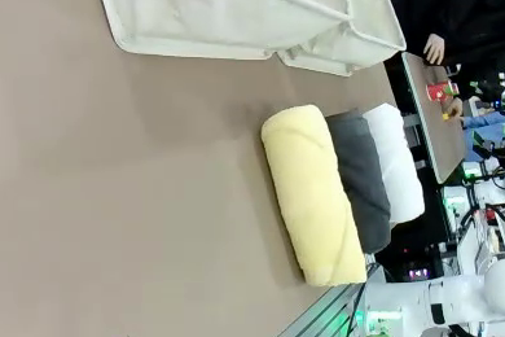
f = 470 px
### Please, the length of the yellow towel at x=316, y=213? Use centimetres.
roughly 20.8 centimetres

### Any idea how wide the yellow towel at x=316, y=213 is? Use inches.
roughly 3.0 inches

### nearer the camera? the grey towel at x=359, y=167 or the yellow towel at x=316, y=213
the yellow towel

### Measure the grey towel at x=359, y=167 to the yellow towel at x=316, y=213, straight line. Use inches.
roughly 6.1 inches

